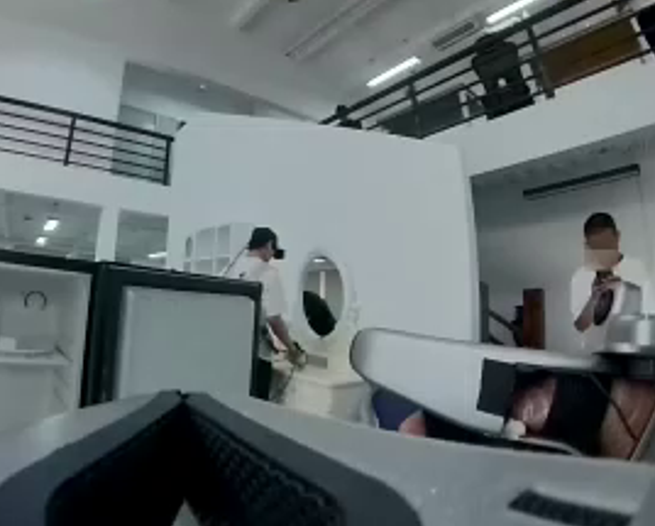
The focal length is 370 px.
distance camera the point at column 206, row 245
=> Close to 3.58 m.
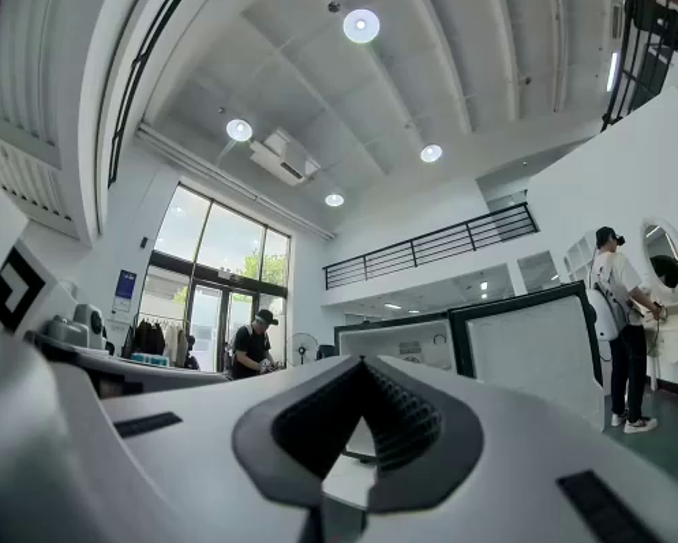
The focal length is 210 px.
distance camera the fridge @ column 528, row 349
=> Close to 0.37 m.
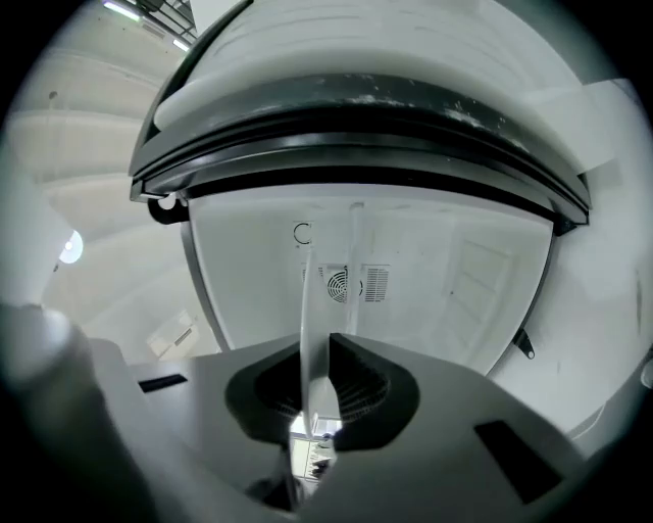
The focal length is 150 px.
distance camera the point at column 332, row 275
=> Close to 0.34 m.
